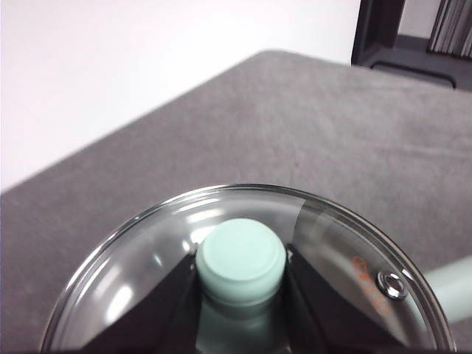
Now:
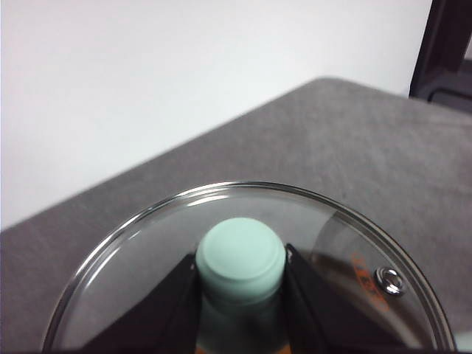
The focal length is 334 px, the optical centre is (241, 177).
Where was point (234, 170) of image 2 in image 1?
[183, 149]
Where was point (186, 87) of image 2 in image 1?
[121, 63]
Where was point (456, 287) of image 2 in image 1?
[409, 240]
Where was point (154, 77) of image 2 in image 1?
[82, 53]
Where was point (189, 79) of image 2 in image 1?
[123, 54]
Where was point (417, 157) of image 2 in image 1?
[362, 122]
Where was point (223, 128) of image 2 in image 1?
[168, 107]
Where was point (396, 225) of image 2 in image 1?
[348, 188]
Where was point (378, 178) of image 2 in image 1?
[328, 144]
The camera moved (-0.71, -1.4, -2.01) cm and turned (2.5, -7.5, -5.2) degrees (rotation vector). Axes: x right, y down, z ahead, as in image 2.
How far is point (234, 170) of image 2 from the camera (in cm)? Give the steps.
Match in image 1: (183, 149)
Lens distortion: small
Without the rotation = (183, 149) rotated by (-2.5, 7.5, 5.2) degrees = (229, 161)
Parallax in y = 161 - 170 = -9 px, too small to triangulate
Depth by eye ≈ 53.4 cm
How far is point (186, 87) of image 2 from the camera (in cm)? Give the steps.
Match in image 1: (121, 63)
Lens distortion: small
Without the rotation = (121, 63) rotated by (-2.5, 7.5, 5.2) degrees = (179, 75)
Parallax in y = 75 - 87 = -12 px
Pixels from centre = 75 - 177 = -102 px
Depth = (focal length · move down - pixels from centre · move ahead) / parallax = (334 · (-1.4) - (-102) · (-2.01)) / (-12) = (-467.6 - 205.02) / (-12) = -672.62 / (-12) = 56.1 cm
